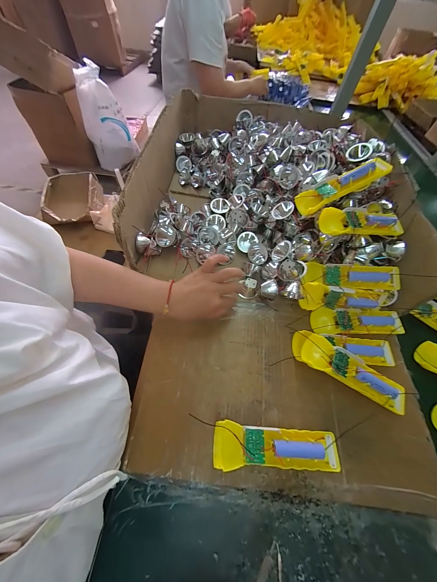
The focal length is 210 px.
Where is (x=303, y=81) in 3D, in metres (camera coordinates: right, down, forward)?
(0.345, -0.854, 0.842)

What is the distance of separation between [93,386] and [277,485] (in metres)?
0.26

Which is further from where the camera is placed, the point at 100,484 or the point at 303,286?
the point at 303,286

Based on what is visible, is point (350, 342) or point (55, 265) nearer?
point (55, 265)

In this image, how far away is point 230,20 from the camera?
36.78 inches

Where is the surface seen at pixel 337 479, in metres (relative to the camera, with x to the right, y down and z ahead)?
(0.151, 0.239, 0.261)

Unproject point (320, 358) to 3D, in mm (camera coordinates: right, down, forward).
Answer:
(156, 103, 314)

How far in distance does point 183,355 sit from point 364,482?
288 millimetres

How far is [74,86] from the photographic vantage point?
1.01 metres

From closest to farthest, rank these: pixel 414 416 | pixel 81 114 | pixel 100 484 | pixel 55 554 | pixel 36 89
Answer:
pixel 55 554 → pixel 100 484 → pixel 414 416 → pixel 36 89 → pixel 81 114

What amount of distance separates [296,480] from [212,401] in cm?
14.0

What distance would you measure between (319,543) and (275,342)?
23.5 centimetres

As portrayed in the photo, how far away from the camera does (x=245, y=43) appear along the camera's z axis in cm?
108.5

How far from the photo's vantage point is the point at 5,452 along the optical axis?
13.9 centimetres

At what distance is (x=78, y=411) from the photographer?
188 mm

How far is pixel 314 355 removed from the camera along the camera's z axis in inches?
12.49

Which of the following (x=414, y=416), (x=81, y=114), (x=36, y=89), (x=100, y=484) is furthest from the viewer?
(x=81, y=114)

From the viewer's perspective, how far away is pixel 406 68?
0.75 meters

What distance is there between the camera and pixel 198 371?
1.082 feet

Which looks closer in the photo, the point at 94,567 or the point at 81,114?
the point at 94,567

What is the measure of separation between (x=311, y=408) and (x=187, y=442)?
0.603 ft

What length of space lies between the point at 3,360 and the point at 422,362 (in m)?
0.51

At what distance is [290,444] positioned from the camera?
261 millimetres
